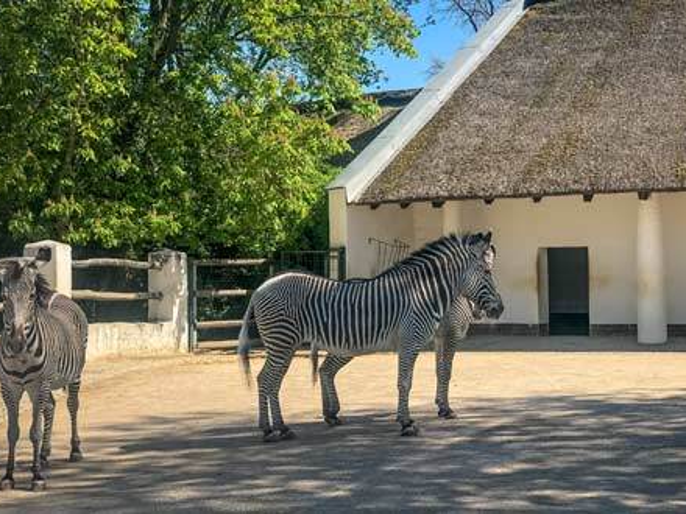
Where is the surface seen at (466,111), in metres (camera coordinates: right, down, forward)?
(2.34, -2.76, 20.42)

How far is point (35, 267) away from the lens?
782 cm

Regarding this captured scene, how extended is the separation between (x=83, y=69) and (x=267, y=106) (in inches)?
145

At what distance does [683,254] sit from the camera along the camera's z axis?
1929cm

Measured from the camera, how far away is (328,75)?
21.3 meters

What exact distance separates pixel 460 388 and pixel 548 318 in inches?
329

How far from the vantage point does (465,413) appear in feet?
35.0

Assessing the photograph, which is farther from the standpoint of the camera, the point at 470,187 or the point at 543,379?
the point at 470,187

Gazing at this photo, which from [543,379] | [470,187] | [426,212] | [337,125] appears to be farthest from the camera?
[337,125]

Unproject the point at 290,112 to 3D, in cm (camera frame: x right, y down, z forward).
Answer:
(-97, -267, 2006)

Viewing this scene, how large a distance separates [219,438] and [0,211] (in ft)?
39.7

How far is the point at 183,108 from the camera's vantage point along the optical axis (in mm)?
20157

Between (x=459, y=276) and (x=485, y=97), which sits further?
(x=485, y=97)

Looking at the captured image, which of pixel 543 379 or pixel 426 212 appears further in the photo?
pixel 426 212

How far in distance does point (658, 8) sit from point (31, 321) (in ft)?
58.3

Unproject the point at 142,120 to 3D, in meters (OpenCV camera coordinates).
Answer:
(-3.73, -2.54, 20.25)

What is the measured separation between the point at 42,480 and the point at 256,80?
13.0 meters

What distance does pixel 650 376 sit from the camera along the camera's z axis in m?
13.7

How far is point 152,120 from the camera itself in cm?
2017

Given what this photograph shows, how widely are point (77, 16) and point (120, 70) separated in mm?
1361

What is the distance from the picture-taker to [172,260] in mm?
18483

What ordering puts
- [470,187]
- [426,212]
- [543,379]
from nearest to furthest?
[543,379] < [470,187] < [426,212]

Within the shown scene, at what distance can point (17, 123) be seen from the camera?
19334 millimetres
